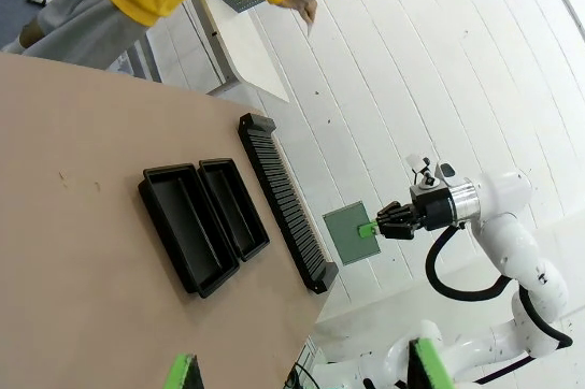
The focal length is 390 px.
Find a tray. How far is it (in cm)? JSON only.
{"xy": [189, 228], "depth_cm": 57.3}
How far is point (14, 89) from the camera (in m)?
0.318
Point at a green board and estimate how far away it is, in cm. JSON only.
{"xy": [344, 220], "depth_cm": 71.7}
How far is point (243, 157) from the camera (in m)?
0.887
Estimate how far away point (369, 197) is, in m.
2.081
